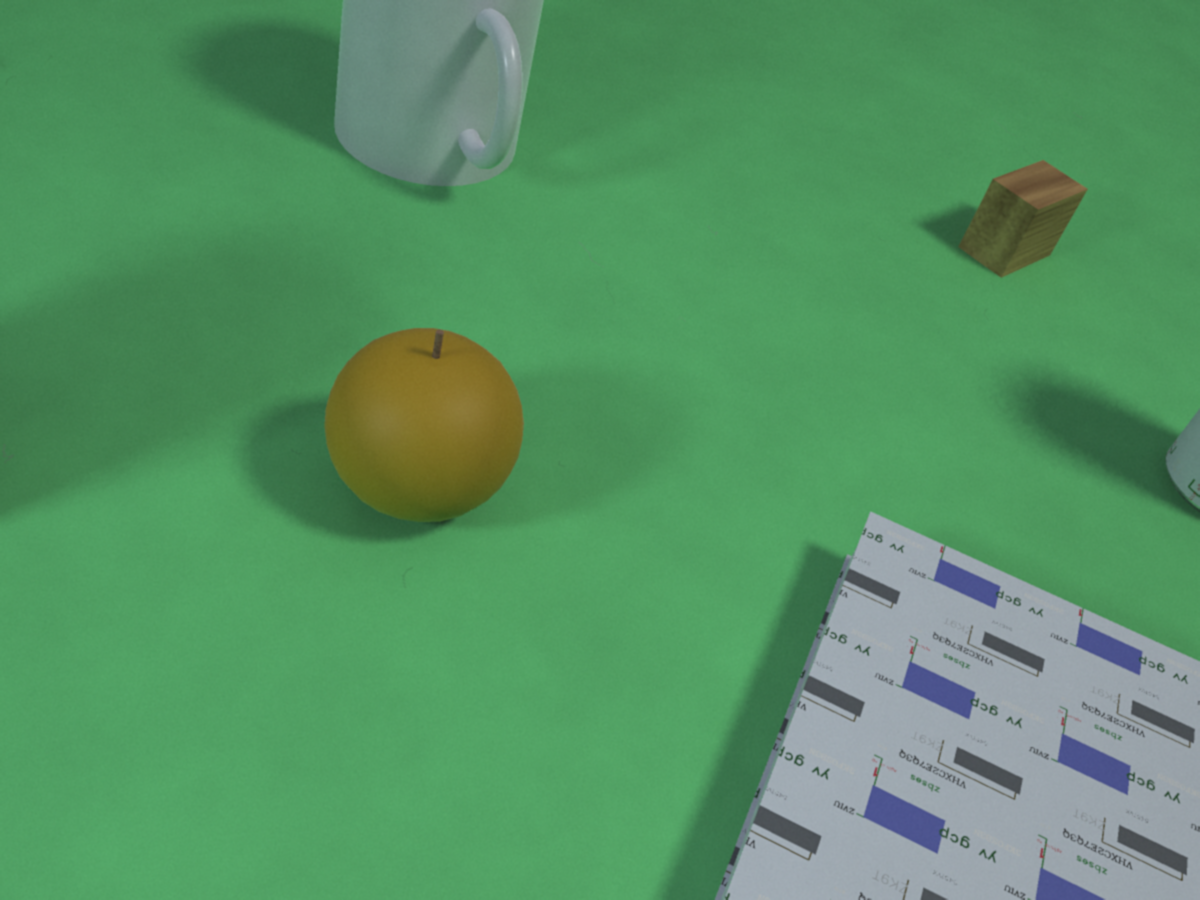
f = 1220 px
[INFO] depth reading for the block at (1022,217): 0.60 meters.
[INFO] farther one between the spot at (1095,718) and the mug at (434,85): The mug at (434,85).
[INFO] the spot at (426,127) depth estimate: 0.55 meters.
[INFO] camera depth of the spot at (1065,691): 0.39 meters.
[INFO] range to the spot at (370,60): 0.53 meters.
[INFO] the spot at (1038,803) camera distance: 0.36 meters.
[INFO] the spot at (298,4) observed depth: 0.66 meters.
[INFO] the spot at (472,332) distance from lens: 0.50 meters.
